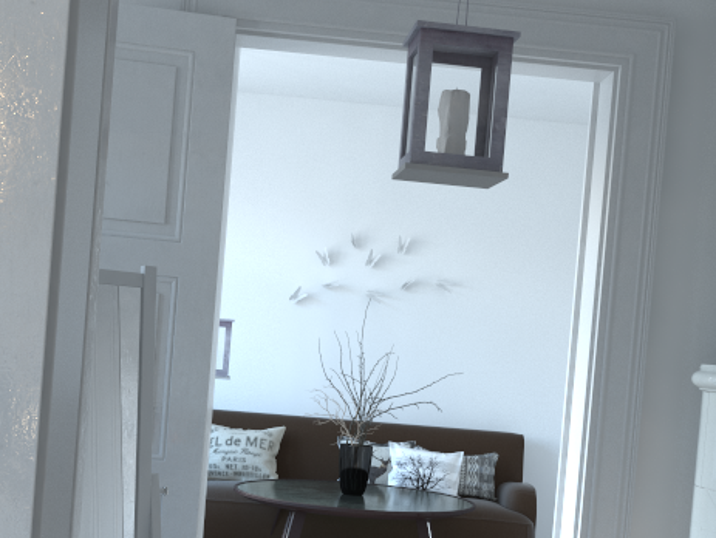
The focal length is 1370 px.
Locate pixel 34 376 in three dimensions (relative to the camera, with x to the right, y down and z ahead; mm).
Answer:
(-360, 120, 1536)

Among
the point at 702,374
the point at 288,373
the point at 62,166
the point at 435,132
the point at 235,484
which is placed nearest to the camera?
the point at 62,166

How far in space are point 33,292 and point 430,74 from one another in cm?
162

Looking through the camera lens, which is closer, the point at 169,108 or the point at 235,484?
the point at 169,108

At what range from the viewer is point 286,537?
687 cm

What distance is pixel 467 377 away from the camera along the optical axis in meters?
8.66

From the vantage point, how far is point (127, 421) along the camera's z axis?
3901 mm

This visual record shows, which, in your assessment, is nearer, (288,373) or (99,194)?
(99,194)

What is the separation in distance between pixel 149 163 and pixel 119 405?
971 mm

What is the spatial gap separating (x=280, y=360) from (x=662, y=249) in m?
4.23

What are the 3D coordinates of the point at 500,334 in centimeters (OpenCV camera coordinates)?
(90, 42, 868)

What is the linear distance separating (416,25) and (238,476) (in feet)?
17.8

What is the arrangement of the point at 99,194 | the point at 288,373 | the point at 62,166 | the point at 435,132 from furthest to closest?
the point at 288,373 → the point at 435,132 → the point at 99,194 → the point at 62,166

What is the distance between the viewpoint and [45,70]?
155cm

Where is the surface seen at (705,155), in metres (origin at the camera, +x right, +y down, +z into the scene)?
(1.20, -0.39, 4.75)

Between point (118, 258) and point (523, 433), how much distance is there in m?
4.67

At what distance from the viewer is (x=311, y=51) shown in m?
4.85

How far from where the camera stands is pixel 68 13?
5.12 feet

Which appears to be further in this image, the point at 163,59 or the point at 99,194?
the point at 163,59

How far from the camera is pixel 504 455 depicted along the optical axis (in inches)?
330

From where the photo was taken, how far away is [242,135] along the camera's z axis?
341 inches

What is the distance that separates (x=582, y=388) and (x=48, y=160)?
342 cm

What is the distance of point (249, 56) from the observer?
7576mm
